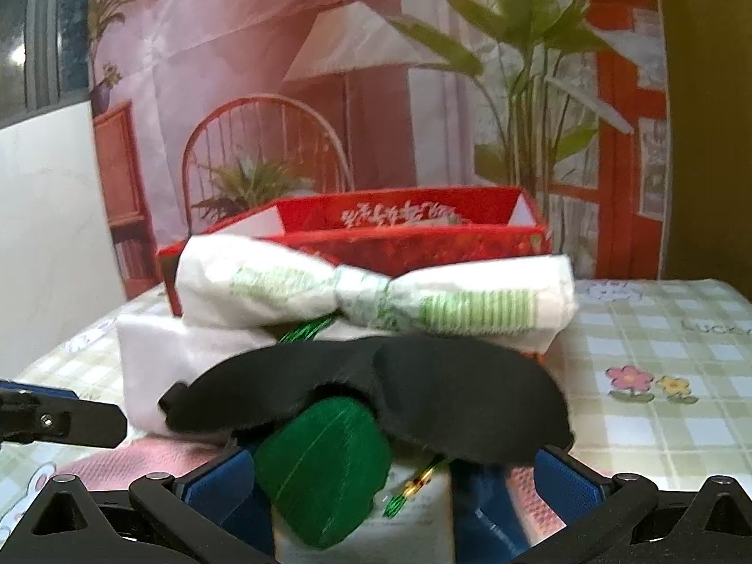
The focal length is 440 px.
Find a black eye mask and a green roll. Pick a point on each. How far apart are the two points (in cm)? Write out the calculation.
Black eye mask: pixel (414, 395), depth ≈ 19.3 cm
Green roll: pixel (321, 481), depth ≈ 16.4 cm
Gap in the image plane ≈ 4.9 cm
Depth gap = 19.3 − 16.4 = 2.9 cm
Straight-line distance = √(gap in the image plane² + depth gap²) = √(4.9² + 2.9²) = 5.7 cm
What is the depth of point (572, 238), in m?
0.606
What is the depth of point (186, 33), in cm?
64.8
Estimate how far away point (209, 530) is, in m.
0.067
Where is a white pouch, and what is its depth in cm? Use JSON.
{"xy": [153, 360], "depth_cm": 25.7}
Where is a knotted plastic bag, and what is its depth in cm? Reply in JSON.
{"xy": [368, 290], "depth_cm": 25.5}
